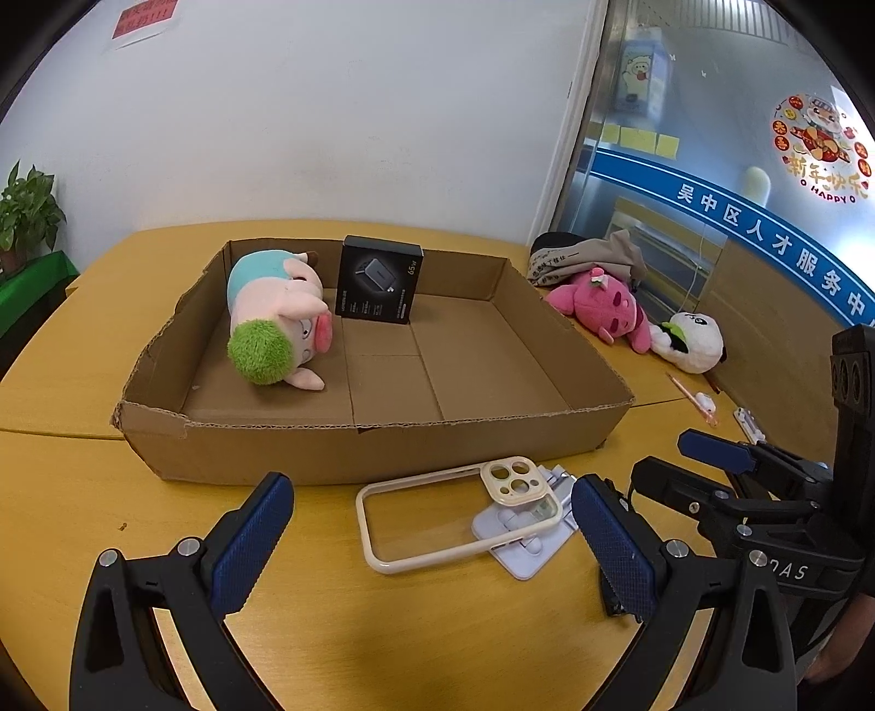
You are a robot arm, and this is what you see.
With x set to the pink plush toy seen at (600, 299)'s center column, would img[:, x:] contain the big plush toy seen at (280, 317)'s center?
No
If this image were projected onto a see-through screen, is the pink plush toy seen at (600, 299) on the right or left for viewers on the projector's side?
Right
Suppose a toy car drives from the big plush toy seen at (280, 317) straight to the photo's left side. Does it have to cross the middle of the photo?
No
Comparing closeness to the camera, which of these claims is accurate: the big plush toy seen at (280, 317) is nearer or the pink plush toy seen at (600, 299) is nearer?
The big plush toy is nearer
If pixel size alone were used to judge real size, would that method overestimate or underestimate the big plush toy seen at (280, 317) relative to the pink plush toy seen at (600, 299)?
Overestimate
